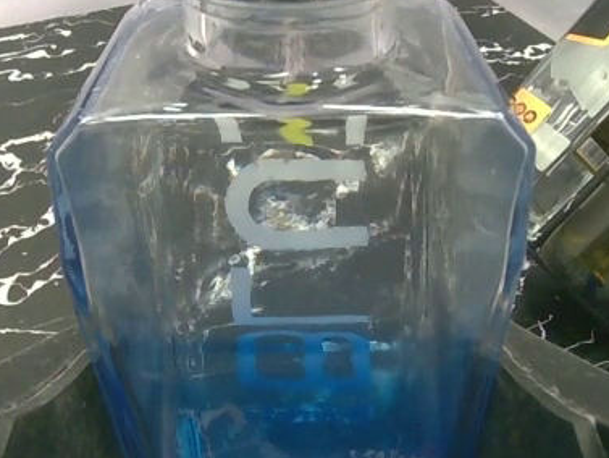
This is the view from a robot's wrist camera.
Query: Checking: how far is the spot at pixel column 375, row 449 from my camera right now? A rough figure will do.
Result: 96 mm
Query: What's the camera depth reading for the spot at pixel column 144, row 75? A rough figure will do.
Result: 83 mm
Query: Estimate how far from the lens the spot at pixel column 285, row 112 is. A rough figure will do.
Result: 75 mm
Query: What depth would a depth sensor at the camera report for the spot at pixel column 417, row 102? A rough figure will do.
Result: 77 mm
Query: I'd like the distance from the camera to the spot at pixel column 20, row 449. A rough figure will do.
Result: 70 mm
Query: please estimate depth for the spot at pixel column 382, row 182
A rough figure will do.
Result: 78 mm
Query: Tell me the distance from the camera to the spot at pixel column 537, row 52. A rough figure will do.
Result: 652 mm
